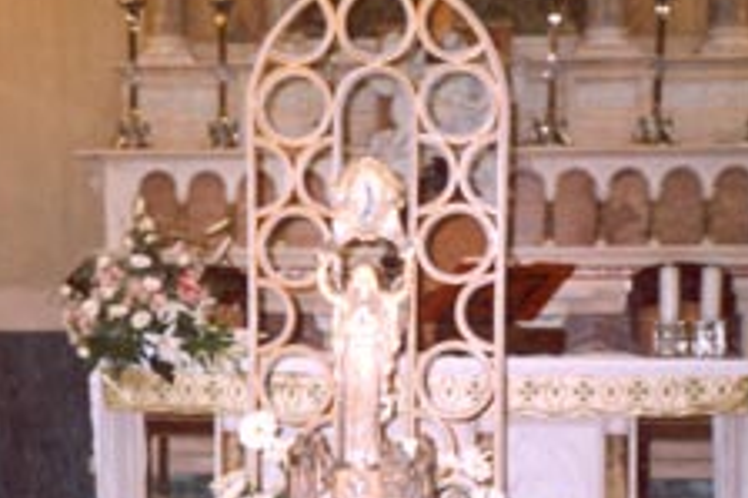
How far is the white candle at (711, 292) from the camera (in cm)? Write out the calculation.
Opposite edges: (711, 265), (710, 320)
Physical size: about 22.1 cm
Size in the image = sqrt((711 - 710)^2 + (320 - 265)^2) = 55 px
Focal length: about 1500 px
Depth = focal length * physical size / size in the image = 1500 * 22.1 / 55 = 602.7 cm
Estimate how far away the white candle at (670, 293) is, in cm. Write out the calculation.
Opposite edges: (669, 264), (669, 323)
Physical size: about 23.7 cm
Size in the image = 323 - 264 = 59 px
Depth = focal length * physical size / size in the image = 1500 * 23.7 / 59 = 602.5 cm
